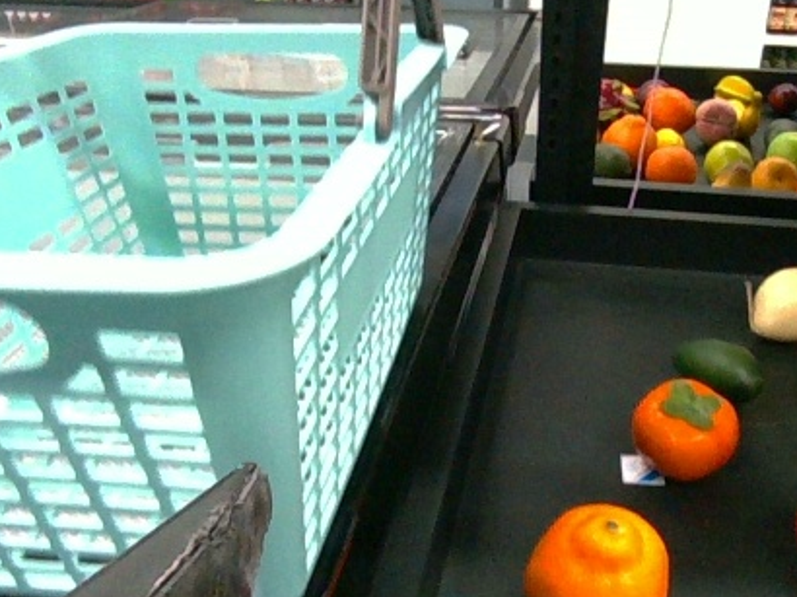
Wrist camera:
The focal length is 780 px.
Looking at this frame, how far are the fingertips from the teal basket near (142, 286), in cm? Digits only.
14.6

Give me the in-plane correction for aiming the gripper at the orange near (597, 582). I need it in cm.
right by 4.6, down by 29.8

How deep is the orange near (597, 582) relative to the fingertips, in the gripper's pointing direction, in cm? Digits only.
25.4

